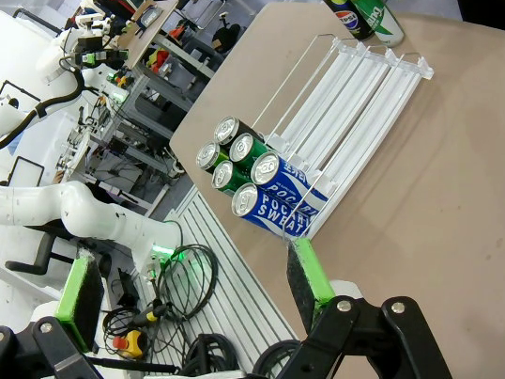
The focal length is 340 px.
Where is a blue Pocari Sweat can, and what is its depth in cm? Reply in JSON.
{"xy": [275, 176], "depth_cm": 46.8}
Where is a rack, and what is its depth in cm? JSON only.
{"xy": [360, 86], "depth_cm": 59.0}
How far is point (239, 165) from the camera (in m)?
0.55
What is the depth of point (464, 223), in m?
0.35
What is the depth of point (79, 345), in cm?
9.8
